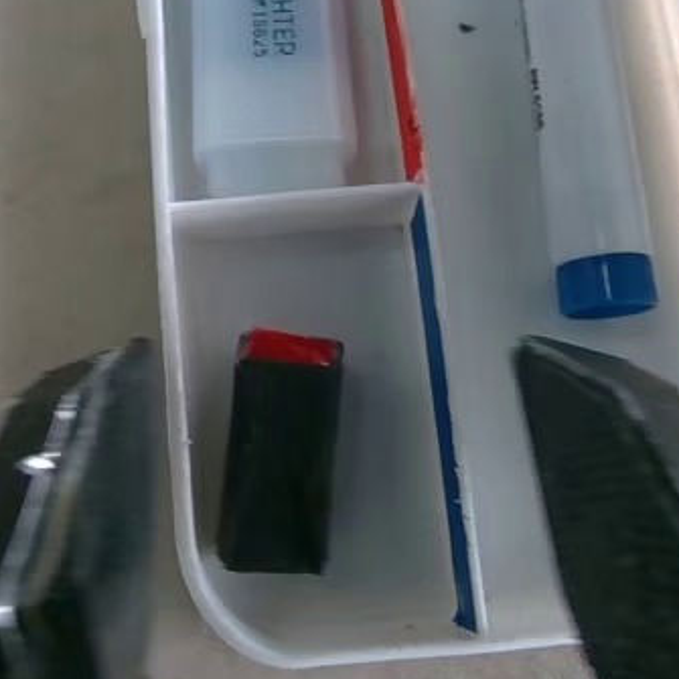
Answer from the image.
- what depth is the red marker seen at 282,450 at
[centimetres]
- 10.7 centimetres or so.
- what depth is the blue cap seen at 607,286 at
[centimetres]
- 11.2 centimetres or so.
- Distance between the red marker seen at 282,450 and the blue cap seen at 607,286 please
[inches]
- Just about 2.0 inches.
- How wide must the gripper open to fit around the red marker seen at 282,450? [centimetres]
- 1.4 centimetres or so.
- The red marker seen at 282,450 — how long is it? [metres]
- Probably 0.032 metres.
